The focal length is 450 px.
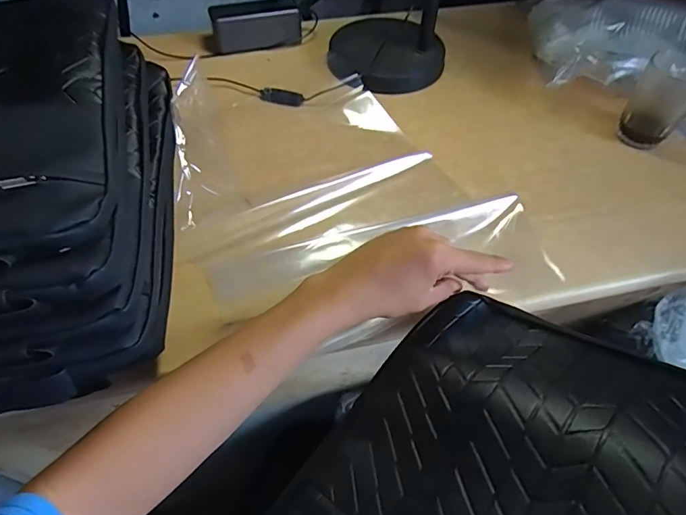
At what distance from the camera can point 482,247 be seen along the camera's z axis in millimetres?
435

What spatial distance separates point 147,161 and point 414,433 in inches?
12.40

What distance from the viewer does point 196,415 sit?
0.299m

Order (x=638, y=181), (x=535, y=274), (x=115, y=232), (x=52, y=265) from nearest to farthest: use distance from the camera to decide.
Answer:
1. (x=52, y=265)
2. (x=115, y=232)
3. (x=535, y=274)
4. (x=638, y=181)

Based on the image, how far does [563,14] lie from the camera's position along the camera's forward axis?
0.666 metres

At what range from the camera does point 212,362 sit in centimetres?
31.4

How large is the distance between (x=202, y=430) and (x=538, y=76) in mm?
647

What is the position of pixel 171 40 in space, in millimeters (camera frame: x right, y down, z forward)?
(-259, -328, 683)

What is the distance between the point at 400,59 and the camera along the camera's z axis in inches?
24.81

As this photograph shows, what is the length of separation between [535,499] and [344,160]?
1.312ft

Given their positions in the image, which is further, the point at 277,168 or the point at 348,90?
the point at 348,90

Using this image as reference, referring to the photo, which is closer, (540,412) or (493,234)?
(540,412)

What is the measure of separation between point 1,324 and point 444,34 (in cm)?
71.3

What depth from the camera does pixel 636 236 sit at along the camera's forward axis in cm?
48.3

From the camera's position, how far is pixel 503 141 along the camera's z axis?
57.6cm

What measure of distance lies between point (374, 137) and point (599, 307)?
1.106 ft

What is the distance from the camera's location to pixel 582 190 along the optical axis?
0.522 metres

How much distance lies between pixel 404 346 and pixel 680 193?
0.394 m

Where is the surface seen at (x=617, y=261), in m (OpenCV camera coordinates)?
(0.275, 0.004, 0.459)

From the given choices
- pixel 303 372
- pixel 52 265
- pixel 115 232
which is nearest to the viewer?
pixel 52 265

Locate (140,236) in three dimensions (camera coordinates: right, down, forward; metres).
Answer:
(-0.152, -0.016, 0.335)

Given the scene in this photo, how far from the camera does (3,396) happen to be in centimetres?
29.3

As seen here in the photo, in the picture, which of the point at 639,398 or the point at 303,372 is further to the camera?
the point at 303,372
